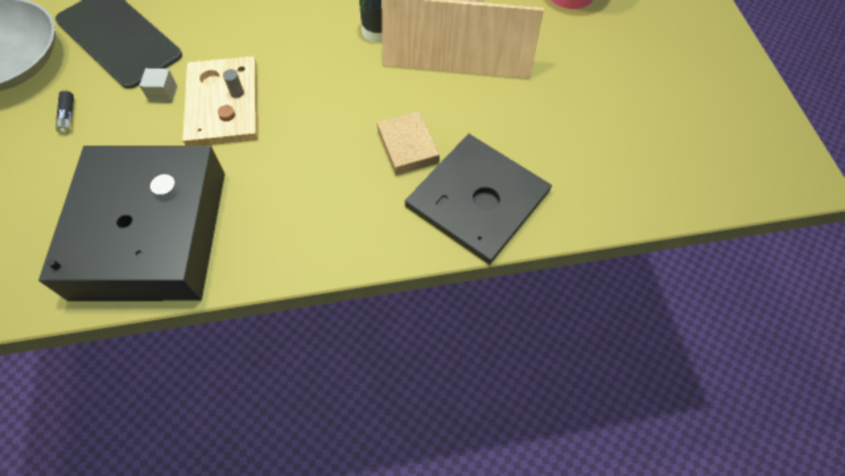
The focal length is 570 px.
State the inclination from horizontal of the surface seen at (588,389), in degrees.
0
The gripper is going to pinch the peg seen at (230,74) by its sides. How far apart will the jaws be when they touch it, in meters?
0.016
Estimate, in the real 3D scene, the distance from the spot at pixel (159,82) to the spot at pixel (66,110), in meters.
0.102
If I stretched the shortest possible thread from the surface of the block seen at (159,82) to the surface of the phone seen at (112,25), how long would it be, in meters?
0.011
